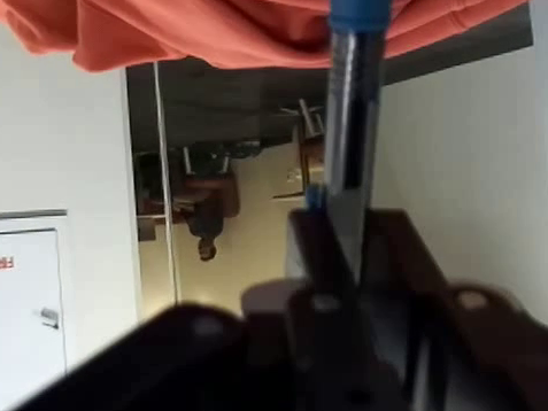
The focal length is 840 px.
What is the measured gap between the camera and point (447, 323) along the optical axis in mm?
127

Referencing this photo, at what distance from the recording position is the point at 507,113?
4.471 m

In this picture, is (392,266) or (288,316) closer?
(288,316)

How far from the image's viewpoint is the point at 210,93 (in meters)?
4.564

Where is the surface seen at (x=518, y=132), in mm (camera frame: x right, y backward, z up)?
(1230, -4409, 374)

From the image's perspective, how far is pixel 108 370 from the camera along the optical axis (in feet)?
0.359

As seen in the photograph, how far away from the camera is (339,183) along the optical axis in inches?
6.55

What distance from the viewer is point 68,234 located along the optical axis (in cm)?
301.4

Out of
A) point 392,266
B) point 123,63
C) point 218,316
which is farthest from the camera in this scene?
point 123,63

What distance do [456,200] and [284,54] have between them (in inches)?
170.59

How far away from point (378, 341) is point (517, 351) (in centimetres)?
3.3

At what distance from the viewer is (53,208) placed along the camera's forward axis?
2.993 m

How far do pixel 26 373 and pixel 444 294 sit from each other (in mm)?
2942

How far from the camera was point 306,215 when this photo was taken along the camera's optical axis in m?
0.165

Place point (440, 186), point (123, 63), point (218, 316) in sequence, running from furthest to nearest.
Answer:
1. point (440, 186)
2. point (123, 63)
3. point (218, 316)

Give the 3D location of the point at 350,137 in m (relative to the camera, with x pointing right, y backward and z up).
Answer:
(0.015, -0.164, 0.013)

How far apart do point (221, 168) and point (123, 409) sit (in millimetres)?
5206

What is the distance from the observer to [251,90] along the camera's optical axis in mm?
4705

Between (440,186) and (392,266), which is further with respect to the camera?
(440,186)

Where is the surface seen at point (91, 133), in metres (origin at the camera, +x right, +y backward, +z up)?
(-0.685, -3.109, 0.270)

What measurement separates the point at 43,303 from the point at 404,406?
297.8 cm
